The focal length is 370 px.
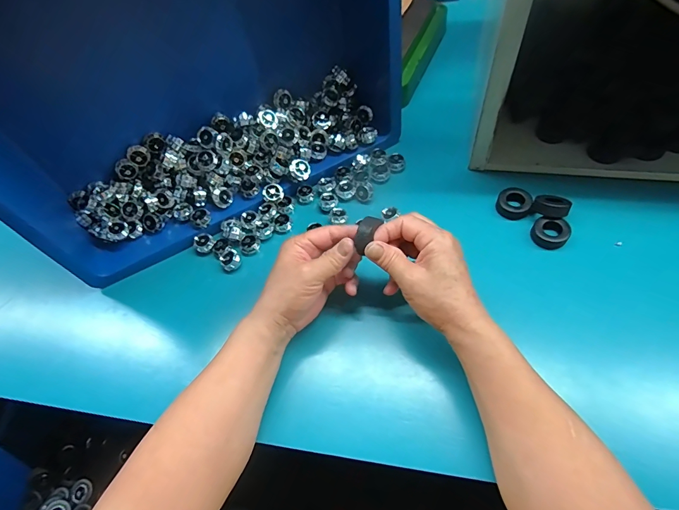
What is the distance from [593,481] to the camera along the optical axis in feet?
0.803

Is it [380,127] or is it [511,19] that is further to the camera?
[380,127]

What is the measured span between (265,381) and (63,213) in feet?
1.146

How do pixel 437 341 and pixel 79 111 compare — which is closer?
pixel 437 341

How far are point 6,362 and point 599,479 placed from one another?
1.809 metres

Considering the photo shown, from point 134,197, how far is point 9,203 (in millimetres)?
128

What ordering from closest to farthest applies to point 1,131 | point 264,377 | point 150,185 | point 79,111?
point 264,377
point 1,131
point 79,111
point 150,185

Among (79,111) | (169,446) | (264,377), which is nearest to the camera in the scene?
(169,446)

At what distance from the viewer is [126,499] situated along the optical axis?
0.271 m

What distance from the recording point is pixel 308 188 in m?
0.502

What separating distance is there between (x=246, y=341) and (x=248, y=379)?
0.034 metres

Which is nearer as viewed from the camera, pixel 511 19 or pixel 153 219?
pixel 511 19

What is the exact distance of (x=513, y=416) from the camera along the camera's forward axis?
28.1cm

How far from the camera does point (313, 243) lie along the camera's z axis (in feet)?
1.199

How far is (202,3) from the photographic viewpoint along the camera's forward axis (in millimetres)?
431

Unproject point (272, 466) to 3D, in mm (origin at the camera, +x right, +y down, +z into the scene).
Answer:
(-99, 313, 531)

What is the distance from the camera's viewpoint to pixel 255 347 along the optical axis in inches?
13.24

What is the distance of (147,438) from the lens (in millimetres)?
306

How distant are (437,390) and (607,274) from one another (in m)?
0.228

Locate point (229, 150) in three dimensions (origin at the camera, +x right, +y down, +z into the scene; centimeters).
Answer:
(-13.9, -13.0, 47.9)

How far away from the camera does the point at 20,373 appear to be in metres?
1.411

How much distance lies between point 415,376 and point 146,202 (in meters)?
0.378

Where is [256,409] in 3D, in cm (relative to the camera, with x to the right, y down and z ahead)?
(-7.7, 14.3, 33.7)
